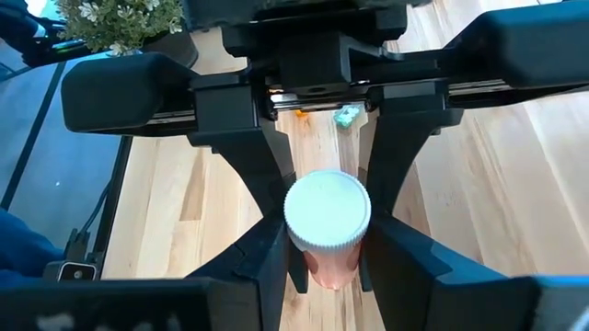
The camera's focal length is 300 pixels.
**Question:** Quick check: width of the cap at (x=328, y=200) in centimetres?
**Answer:** I'd estimate 2.5 cm.

